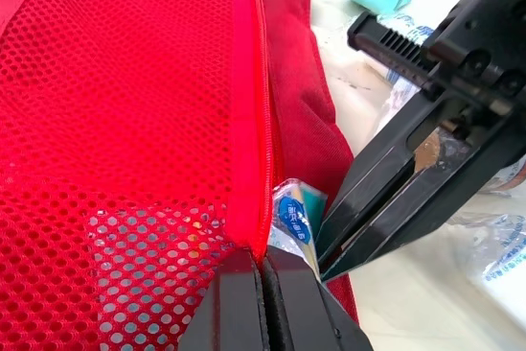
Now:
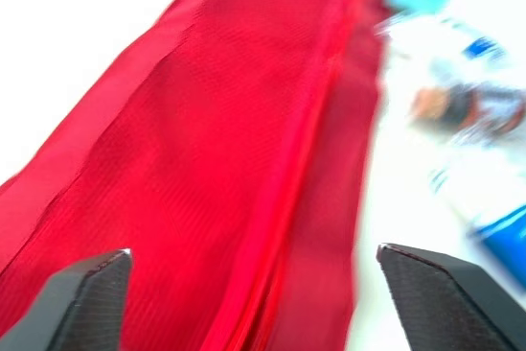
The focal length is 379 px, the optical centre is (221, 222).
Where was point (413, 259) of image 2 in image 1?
on the gripper
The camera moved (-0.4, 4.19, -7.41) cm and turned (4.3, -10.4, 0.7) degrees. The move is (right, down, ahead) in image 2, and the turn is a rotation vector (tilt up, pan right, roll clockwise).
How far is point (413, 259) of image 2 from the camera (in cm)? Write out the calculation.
In image 1: it moves with the camera, so can't triangulate
Depth ≈ 8.7 cm
